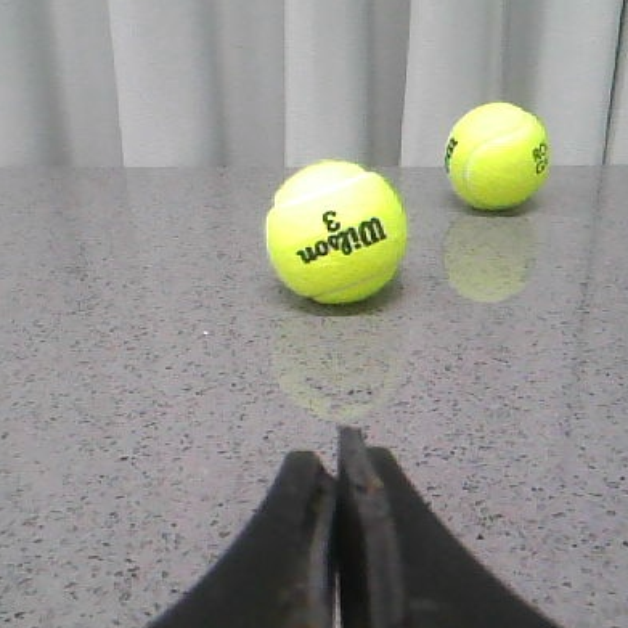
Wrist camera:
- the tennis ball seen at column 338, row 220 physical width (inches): 2.5
